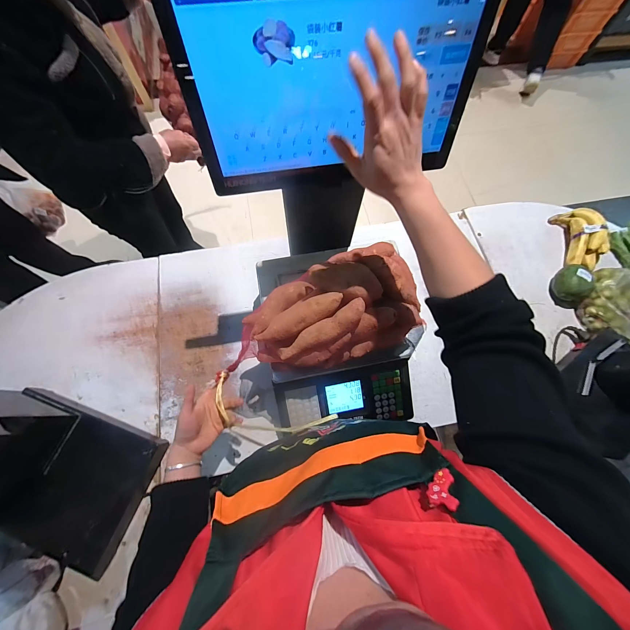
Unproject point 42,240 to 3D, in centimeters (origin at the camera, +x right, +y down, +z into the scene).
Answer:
(-125.6, -34.5, 124.1)

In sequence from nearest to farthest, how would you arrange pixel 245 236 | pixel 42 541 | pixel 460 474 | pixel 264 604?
pixel 264 604
pixel 460 474
pixel 42 541
pixel 245 236

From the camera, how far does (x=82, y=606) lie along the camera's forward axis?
1.853ft

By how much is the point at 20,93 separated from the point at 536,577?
0.969 meters

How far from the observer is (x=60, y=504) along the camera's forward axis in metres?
0.568

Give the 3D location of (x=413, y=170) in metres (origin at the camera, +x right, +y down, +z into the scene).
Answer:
(0.125, -0.183, 0.340)

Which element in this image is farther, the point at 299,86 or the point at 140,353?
the point at 140,353

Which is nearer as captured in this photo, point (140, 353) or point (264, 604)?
point (264, 604)

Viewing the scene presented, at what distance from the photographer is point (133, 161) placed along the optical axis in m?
0.777

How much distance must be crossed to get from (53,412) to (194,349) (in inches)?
12.17

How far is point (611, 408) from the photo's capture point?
23.52 inches

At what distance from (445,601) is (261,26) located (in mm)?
524

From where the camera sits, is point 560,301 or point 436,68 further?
point 560,301

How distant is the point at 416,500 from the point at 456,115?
19.64 inches

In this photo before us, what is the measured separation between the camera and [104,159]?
0.706 meters

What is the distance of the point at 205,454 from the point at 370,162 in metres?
0.699

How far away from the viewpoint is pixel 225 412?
0.528 m

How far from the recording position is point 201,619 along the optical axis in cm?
20.7

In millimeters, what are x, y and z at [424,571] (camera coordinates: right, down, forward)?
(74, 175, 184)

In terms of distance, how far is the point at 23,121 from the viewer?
53.2cm

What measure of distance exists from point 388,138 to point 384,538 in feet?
1.284

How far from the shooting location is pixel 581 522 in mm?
177

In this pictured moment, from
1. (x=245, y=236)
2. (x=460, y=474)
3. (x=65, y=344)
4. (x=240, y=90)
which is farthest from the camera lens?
(x=245, y=236)
